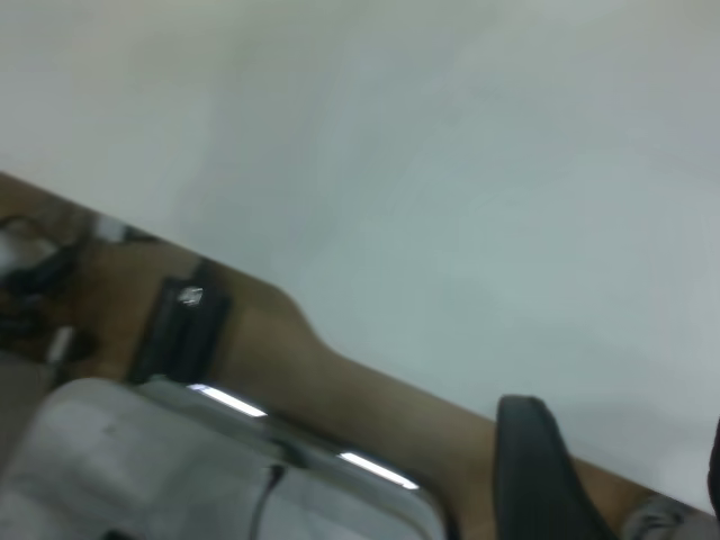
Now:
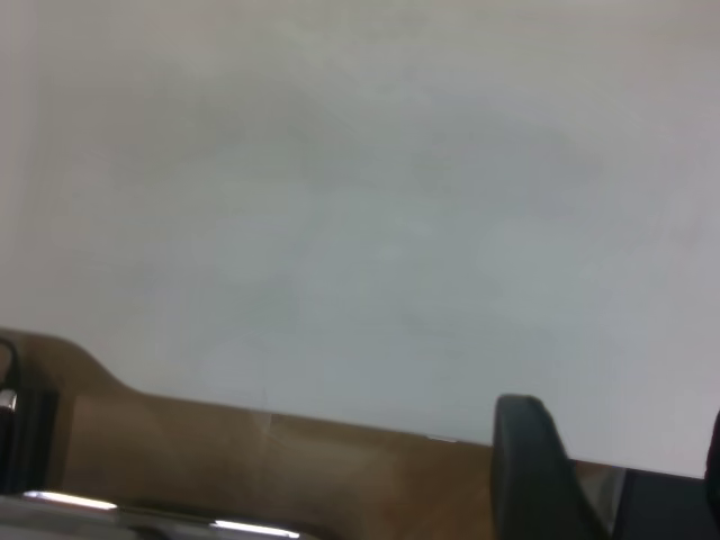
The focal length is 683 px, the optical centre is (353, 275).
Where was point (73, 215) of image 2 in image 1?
[309, 192]
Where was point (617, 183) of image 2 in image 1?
out of view
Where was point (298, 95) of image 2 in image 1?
[536, 118]
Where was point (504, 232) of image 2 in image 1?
[716, 299]
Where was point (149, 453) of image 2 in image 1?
[297, 374]
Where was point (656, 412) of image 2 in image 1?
out of view
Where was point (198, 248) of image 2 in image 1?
[409, 246]
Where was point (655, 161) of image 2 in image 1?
out of view
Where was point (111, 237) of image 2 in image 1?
[336, 220]
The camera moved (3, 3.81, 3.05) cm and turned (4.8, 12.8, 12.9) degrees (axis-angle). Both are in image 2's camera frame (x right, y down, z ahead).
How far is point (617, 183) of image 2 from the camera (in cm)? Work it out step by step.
In image 1: out of view, so can't triangulate
Depth by eye ≈ 41.8 cm
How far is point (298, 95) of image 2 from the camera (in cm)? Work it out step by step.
In image 1: (536, 118)
Lens distortion: small
Without the rotation = (536, 118) rotated by (-4.8, -12.8, -12.9) degrees = (347, 162)
Disparity in y = 162 − 95 = 67 px
Pixels from centre = 162 − 275 = -113 px
Depth = (focal length × move down − pixels from centre × move ahead) / disparity = (683 × 3.81 − (-113) × 3.05) / 67 = (2602.23 − (-344.65)) / 67 = 2946.88 / 67 = 44.0 cm
